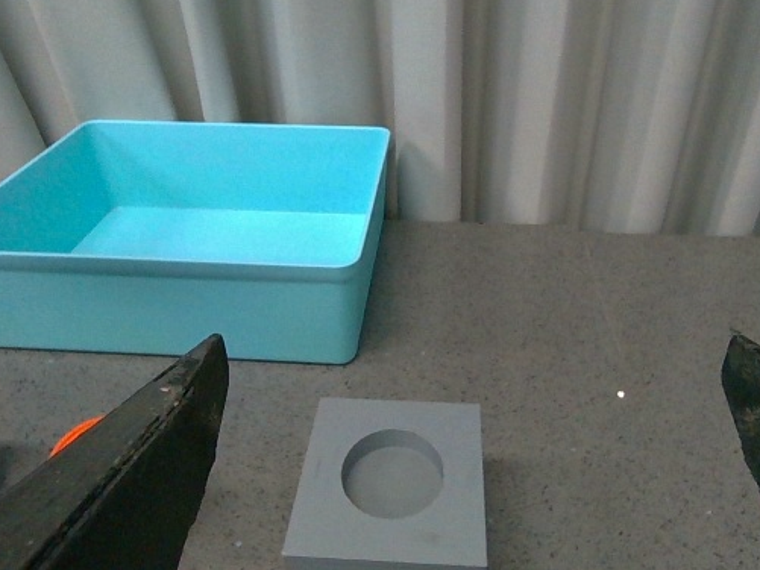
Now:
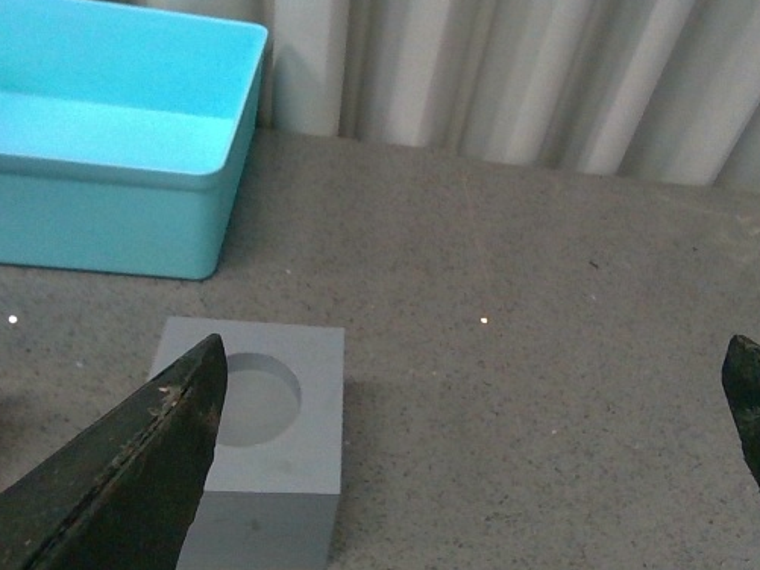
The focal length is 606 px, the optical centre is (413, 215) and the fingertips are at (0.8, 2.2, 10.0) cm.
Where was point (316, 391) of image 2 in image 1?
[457, 466]
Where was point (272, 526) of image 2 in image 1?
out of view
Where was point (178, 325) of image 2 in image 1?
[326, 406]
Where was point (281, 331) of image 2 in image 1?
[420, 408]
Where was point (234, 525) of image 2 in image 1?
out of view
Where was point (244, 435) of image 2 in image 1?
[394, 508]
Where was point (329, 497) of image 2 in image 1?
[477, 568]
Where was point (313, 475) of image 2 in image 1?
[459, 547]
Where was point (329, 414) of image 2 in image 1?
[471, 488]
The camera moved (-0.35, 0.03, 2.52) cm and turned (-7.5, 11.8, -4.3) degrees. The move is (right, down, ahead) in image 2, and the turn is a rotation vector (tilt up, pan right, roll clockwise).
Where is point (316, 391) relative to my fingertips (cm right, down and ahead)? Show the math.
Same point in image 1: (457, 466)
Lens distortion: small
Without the rotation = (457, 466) rotated by (7.5, -11.8, 4.3) degrees = (317, 377)
Shift in y = 377 - 391 = -14 px
Pixels from centre = 377 - 215 = 162 px
Depth = (focal length * move down - pixels from centre * move ahead) / shift = (606 * 0.03 - 162 * 2.52) / (-14) = (18.18 - 408.24) / (-14) = -390.06 / (-14) = 27.9 cm
Right of the camera = (x - centre x) * depth / focal length = (316 - 413) * 27.9 / 606 = -4.5 cm
Down from the camera = (y - centre y) * depth / focal length = (391 - 215) * 27.9 / 606 = 8.1 cm
Offset = (right, down, depth) - fingertips = (-4.5, 8.1, 27.9) - (0.8, 2.2, 10.0) = (-5.3, 5.9, 17.9) cm
Between the fingers? no
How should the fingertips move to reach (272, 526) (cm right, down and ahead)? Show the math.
Same point in image 1: out of view, so can't triangulate
Estimated depth: about 25.7 cm
Right of the camera: about -6.0 cm
Down from the camera: about 13.4 cm
Offset = (right, down, depth) - fingertips = (-6.0, 13.4, 25.7) - (0.8, 2.2, 10.0) = (-6.8, 11.2, 15.7) cm
Between the fingers? no
